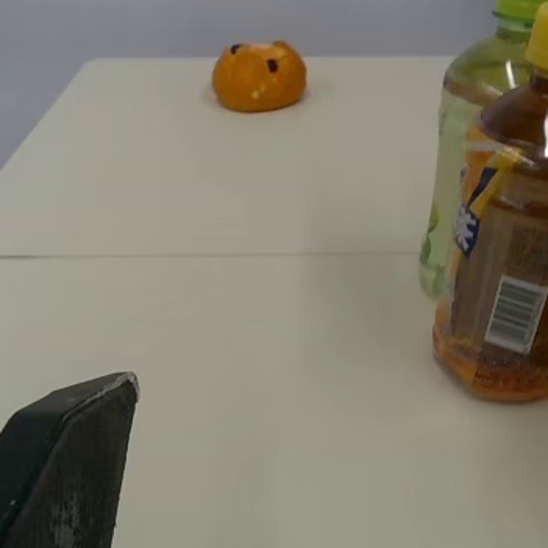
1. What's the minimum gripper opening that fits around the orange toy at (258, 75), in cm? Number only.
6.0
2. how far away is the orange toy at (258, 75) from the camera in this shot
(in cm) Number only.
52.6
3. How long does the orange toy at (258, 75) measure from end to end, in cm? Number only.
8.4
